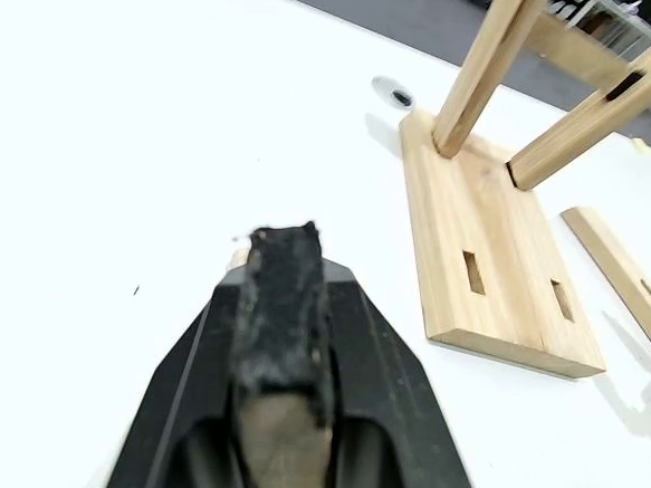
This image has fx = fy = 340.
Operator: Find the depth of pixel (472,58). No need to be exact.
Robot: 0.29 m.
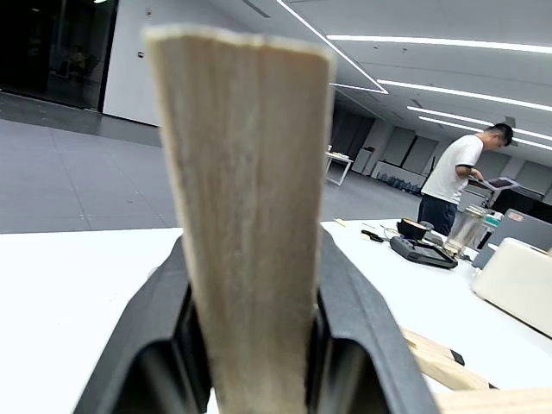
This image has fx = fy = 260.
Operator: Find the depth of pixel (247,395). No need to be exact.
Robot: 0.07 m.
